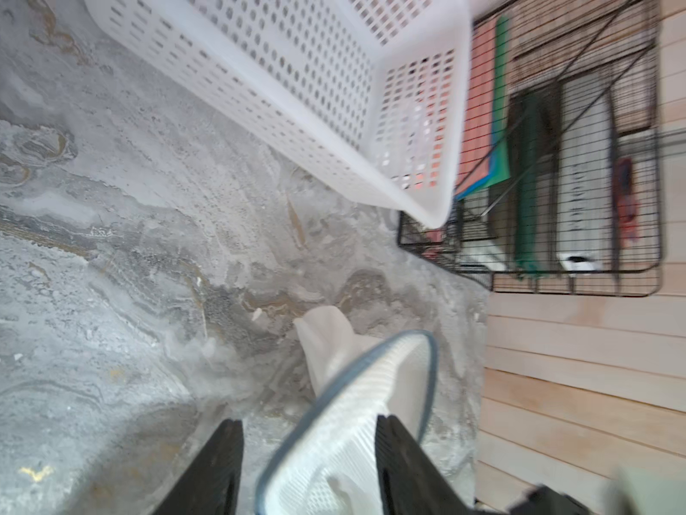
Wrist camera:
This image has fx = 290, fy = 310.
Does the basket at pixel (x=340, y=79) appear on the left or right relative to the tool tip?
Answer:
Right.
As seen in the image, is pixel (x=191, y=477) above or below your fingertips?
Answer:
Below.
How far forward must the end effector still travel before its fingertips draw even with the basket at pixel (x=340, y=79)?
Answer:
315 millimeters.
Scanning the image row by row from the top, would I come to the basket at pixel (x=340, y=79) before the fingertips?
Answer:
Yes.
